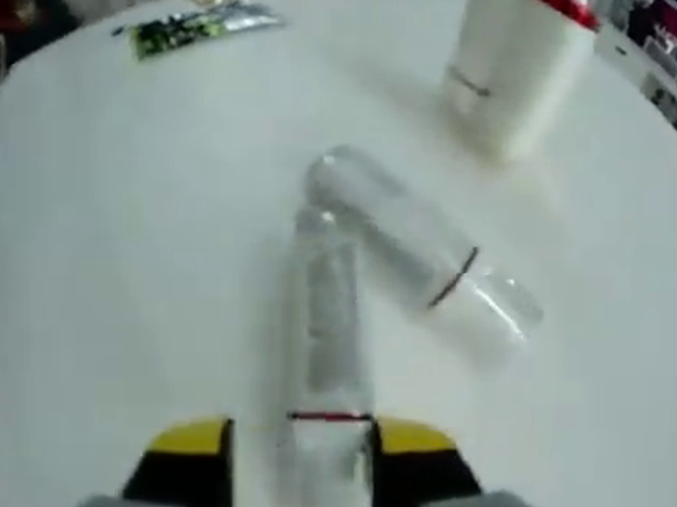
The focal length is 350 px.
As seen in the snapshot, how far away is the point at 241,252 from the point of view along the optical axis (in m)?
0.163

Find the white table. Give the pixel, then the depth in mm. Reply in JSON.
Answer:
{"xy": [103, 241], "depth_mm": 155}

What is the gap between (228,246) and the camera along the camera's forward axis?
0.164 m

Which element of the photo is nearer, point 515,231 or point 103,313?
point 103,313

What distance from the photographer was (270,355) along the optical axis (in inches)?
5.50

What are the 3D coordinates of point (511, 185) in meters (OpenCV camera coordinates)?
(0.122, -0.048, 0.216)

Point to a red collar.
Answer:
(564, 5)

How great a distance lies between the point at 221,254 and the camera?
0.529 feet

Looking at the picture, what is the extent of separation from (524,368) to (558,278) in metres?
0.068

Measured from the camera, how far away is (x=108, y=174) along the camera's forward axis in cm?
17.9

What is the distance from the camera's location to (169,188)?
17.8 centimetres

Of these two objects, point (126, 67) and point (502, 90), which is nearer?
point (502, 90)

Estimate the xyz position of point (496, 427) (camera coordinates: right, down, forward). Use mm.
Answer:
(77, 80, 134)

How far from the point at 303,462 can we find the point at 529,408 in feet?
0.387

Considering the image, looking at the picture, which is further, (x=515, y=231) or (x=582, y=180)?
(x=582, y=180)

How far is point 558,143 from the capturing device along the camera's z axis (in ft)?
0.860

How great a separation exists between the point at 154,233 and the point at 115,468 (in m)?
0.121

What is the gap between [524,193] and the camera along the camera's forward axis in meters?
0.215

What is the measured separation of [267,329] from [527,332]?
0.133 meters
